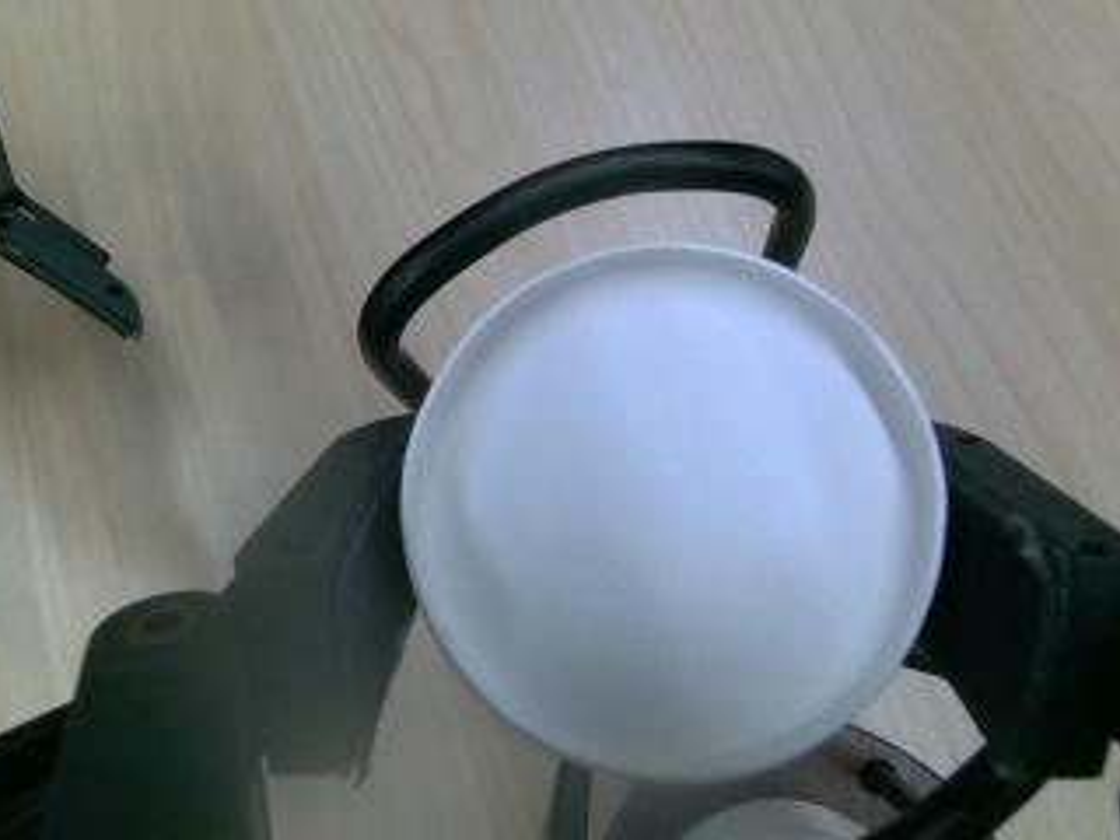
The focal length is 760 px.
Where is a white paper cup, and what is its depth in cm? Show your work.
Position in the image: (673, 502)
Opposite edges: (404, 512), (943, 512)
Span in pixels = 943 - 404 = 539 px
Real span ≈ 5.4 cm
Depth = focal length * real span / span in pixels = 760 * 5.4 / 539 = 7.6 cm
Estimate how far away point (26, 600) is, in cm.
22.4
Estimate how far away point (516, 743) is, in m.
0.21
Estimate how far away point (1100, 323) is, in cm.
22.0
